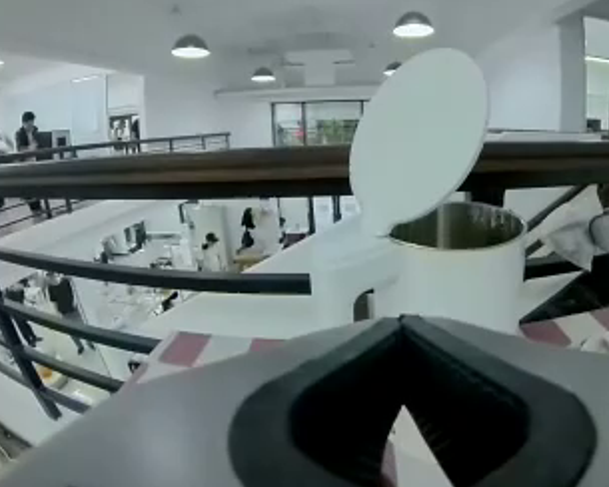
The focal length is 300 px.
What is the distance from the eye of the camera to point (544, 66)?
2138 millimetres

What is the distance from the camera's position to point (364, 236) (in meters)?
0.205

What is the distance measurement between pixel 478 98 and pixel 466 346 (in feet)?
0.454

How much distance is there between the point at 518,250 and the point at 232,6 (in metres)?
5.593

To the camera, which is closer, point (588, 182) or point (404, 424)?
point (404, 424)

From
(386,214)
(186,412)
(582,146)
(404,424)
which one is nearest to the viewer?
(186,412)

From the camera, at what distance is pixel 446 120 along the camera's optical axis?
0.525 feet

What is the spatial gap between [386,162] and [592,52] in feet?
14.076

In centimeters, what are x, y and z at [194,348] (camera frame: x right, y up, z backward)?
(-17.5, -16.7, -49.6)

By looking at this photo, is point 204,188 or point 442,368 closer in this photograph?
point 442,368

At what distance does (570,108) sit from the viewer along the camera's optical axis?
2079mm

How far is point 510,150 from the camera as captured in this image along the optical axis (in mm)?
365

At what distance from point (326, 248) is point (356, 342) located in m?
0.108

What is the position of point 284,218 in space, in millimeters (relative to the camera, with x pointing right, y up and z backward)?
(-467, 562, -7138)

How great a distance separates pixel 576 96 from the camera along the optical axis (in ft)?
6.596

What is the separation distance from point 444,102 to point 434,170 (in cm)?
4.8

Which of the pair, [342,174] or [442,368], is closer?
[442,368]

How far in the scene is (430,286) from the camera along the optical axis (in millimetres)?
197

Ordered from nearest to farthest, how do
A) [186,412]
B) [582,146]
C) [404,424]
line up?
[186,412] → [404,424] → [582,146]

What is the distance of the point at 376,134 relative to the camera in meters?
0.224

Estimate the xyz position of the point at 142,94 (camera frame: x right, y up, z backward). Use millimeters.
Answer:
(-2768, 2231, -4510)

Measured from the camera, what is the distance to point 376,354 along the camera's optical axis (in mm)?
89

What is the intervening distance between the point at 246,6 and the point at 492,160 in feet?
17.671
